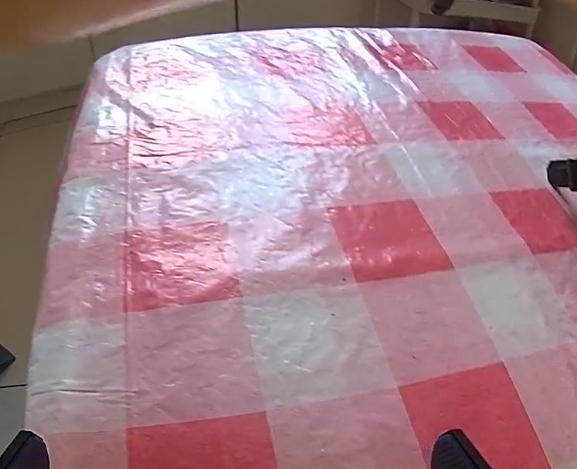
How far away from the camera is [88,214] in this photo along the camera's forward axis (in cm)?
25.5

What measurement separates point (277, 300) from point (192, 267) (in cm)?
4.6

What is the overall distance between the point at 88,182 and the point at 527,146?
0.316 m

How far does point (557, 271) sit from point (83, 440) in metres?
0.254

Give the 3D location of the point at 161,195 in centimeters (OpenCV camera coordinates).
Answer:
(-7.3, -2.4, 27.0)

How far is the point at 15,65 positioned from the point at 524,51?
1.152 metres

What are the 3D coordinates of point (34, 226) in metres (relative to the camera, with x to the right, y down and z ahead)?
(-0.515, -0.030, 0.877)

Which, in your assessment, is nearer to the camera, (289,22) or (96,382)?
(96,382)

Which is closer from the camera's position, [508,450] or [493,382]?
[508,450]

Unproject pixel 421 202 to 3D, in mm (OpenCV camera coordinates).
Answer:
(79, -20, 277)

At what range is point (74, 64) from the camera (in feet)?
3.609

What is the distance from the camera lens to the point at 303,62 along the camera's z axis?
0.410 m

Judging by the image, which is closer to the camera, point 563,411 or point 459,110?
point 563,411

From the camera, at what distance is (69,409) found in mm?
168

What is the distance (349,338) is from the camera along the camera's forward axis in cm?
20.4

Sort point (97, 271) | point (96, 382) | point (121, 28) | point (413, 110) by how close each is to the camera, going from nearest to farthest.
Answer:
1. point (96, 382)
2. point (97, 271)
3. point (413, 110)
4. point (121, 28)

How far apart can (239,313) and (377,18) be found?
1150 millimetres

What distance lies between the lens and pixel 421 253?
24.6 cm

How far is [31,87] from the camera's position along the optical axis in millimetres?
1106

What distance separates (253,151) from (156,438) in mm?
194

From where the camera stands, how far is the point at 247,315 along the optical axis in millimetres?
210

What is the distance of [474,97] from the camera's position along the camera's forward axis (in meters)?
0.383

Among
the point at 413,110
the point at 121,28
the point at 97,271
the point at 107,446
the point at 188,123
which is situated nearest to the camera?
the point at 107,446
